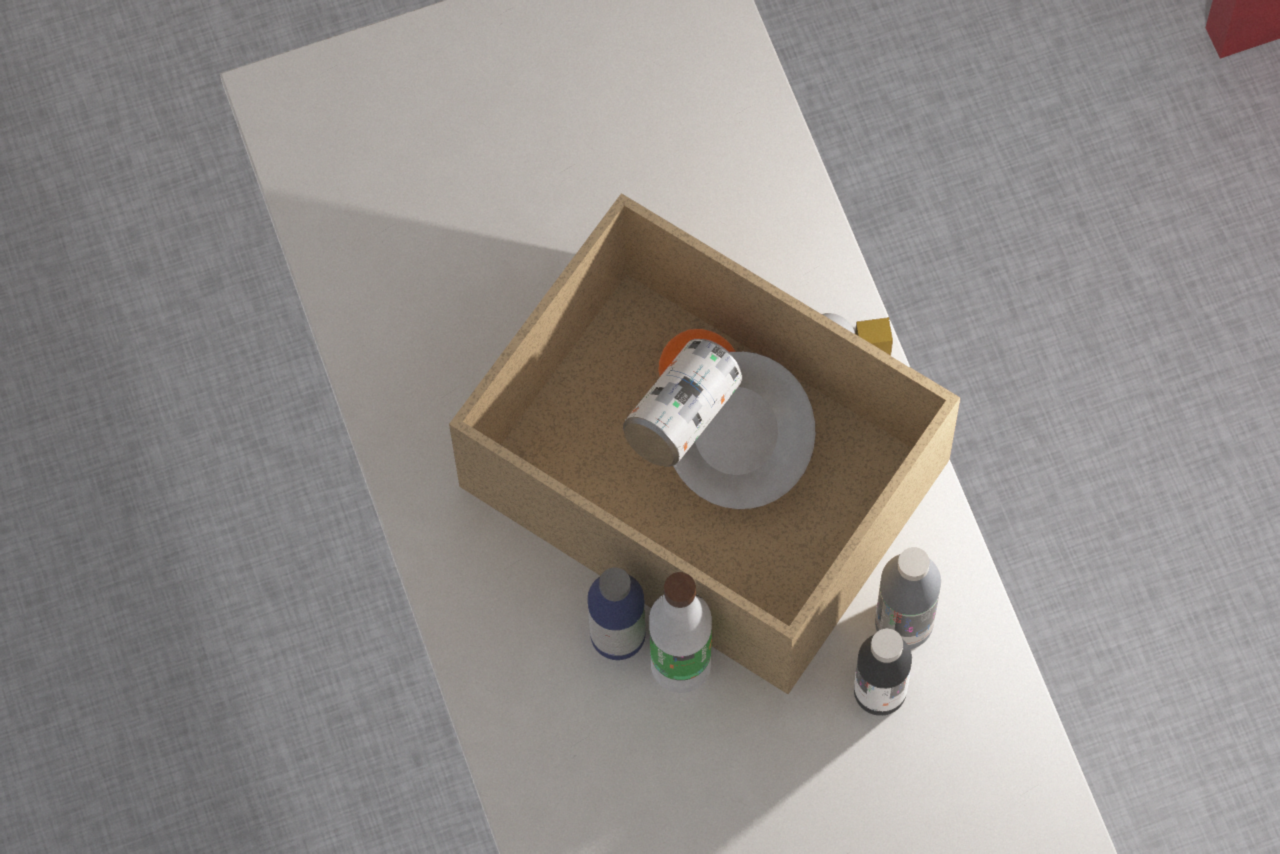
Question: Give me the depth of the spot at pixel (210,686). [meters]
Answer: 4.46 m

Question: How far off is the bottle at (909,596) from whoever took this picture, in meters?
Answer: 3.53 m

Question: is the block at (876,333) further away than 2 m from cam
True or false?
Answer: true

